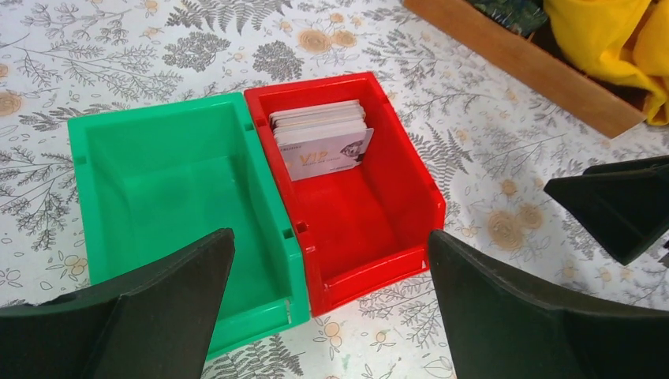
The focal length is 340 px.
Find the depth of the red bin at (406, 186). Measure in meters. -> 0.294 m
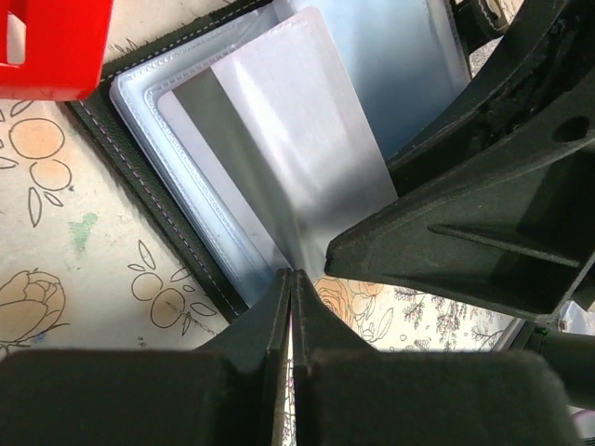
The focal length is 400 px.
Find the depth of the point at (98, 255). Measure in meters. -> 0.114 m
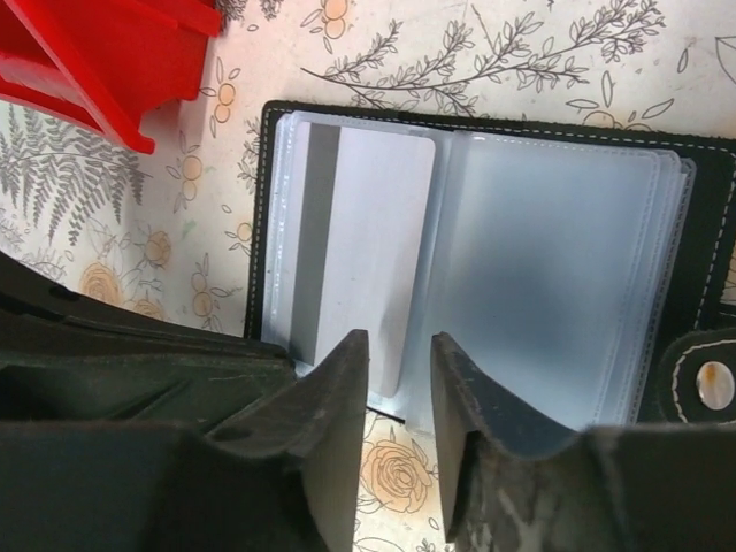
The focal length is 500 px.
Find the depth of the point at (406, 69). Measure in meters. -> 0.169 m
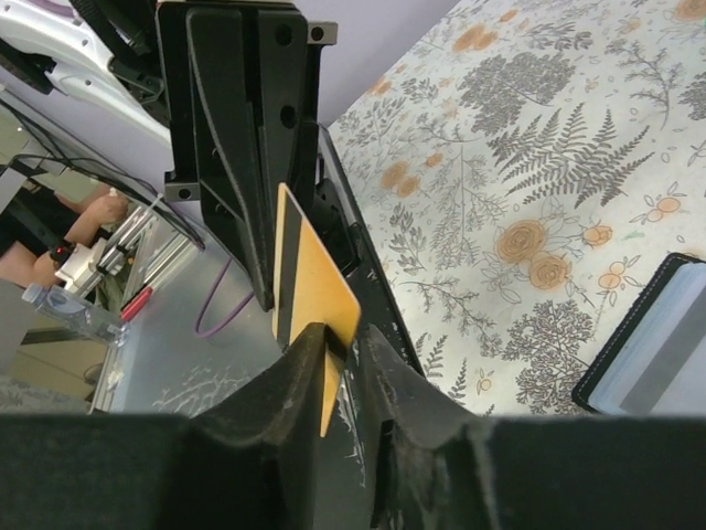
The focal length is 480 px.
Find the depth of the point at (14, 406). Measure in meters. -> 1.920 m
